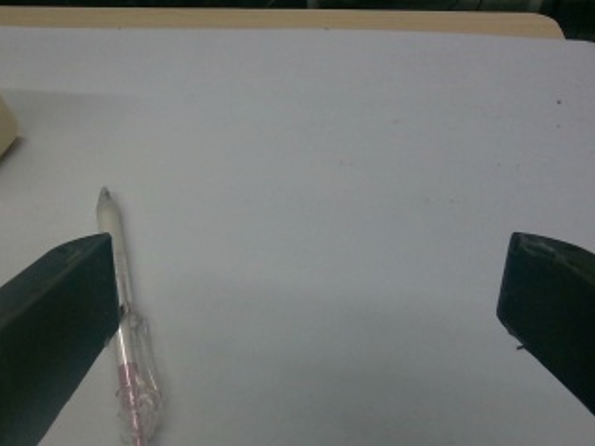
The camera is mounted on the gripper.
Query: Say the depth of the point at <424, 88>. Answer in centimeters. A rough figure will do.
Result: Roughly 29 cm from the viewpoint.
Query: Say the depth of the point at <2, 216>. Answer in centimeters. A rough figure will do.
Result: Roughly 23 cm from the viewpoint.
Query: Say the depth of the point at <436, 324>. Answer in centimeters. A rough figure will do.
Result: Roughly 18 cm from the viewpoint.
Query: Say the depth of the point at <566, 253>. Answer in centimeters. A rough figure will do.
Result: Roughly 8 cm from the viewpoint.
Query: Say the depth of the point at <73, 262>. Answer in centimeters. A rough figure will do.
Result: Roughly 7 cm from the viewpoint.
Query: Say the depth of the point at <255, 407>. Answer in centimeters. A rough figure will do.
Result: Roughly 16 cm from the viewpoint.
